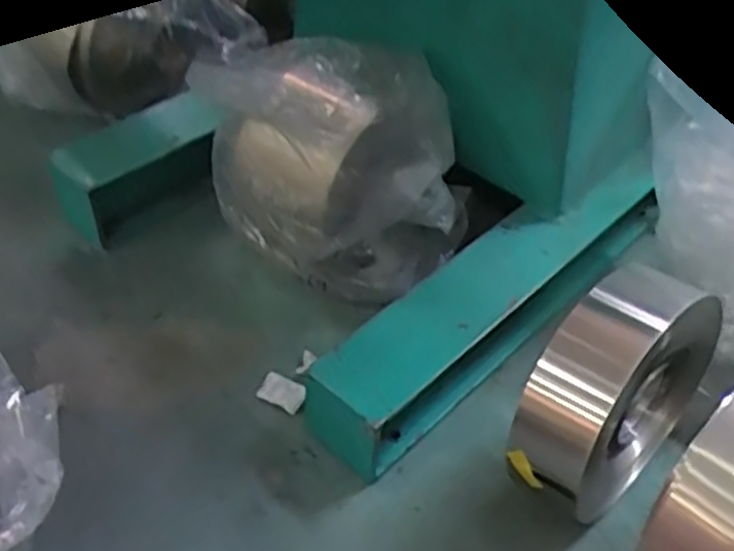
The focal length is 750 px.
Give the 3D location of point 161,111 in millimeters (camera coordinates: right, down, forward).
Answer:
(-286, -229, 1053)

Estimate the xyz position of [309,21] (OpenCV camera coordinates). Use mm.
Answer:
(-81, -363, 1076)

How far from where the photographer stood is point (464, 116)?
0.887 meters

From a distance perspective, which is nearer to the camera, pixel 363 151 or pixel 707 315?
pixel 707 315

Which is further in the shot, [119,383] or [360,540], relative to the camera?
[119,383]

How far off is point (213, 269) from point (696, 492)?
1.984ft

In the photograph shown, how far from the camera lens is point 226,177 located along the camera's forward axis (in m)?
0.951

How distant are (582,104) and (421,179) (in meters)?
0.203

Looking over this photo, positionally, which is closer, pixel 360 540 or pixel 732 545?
pixel 732 545

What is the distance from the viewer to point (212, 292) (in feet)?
3.044

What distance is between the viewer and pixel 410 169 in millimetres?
854

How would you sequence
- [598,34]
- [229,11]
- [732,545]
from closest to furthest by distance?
1. [732,545]
2. [598,34]
3. [229,11]

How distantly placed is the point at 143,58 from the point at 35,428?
2.163 ft

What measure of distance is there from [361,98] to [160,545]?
51.9 cm

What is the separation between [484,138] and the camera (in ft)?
2.966

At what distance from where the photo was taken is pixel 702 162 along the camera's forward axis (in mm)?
818

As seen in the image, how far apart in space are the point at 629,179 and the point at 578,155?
0.112 m

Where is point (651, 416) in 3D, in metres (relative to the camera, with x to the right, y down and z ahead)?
(0.290, 0.144, 0.770)

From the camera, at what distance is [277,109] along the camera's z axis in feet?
2.840

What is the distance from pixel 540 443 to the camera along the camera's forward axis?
660 mm

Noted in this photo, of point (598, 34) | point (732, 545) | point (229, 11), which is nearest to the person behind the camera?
point (732, 545)

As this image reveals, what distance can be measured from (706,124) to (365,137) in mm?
370

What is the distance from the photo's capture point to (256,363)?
866 mm
